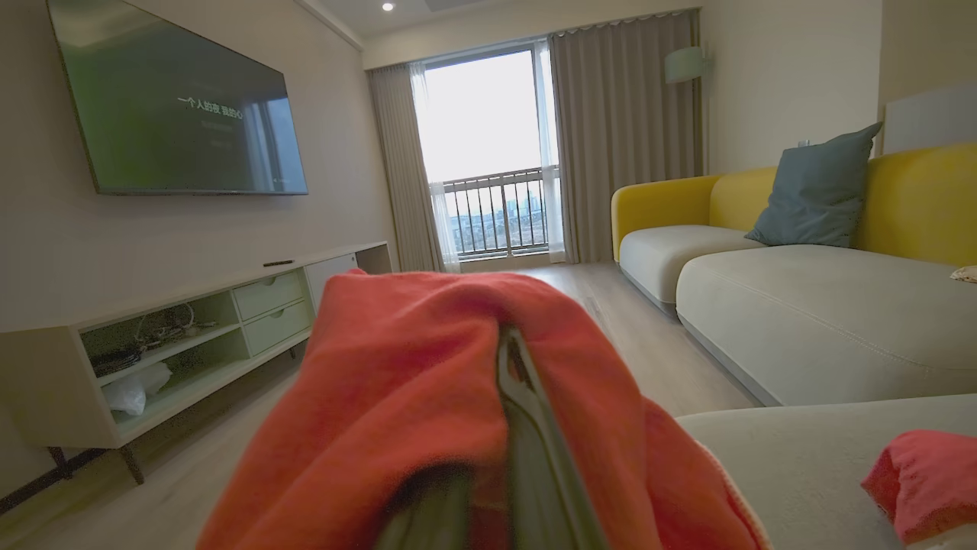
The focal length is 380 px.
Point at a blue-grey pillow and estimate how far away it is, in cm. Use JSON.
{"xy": [812, 212], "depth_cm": 136.0}
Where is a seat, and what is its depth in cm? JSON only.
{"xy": [659, 249], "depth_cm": 185.7}
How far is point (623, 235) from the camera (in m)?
2.803
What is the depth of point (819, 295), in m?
0.854
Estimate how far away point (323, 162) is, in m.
2.663
